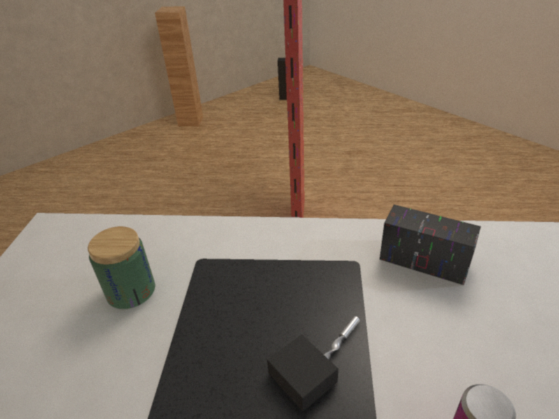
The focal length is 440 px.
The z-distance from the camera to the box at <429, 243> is 74.8 cm.
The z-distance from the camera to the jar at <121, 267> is 69.5 cm.
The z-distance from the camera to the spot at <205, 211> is 252.8 cm.
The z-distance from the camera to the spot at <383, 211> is 244.9 cm.
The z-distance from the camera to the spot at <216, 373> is 64.9 cm.
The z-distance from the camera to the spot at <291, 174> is 207.5 cm.
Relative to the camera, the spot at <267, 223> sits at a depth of 92.5 cm.
